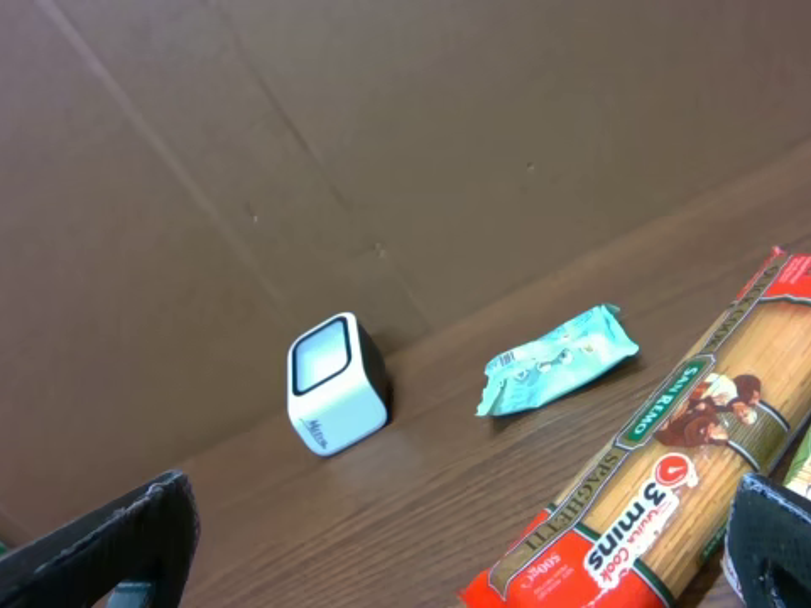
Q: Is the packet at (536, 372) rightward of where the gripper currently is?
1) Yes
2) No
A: 1) Yes
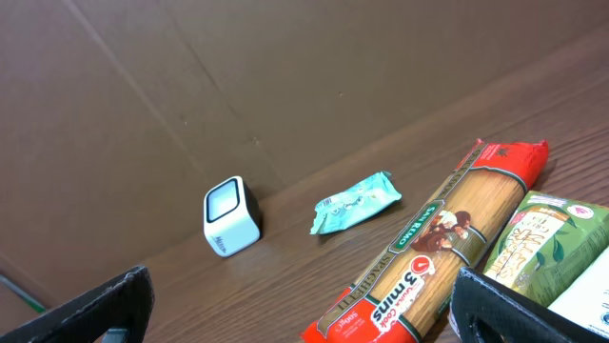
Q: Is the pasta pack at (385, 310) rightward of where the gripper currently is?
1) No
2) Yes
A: 2) Yes
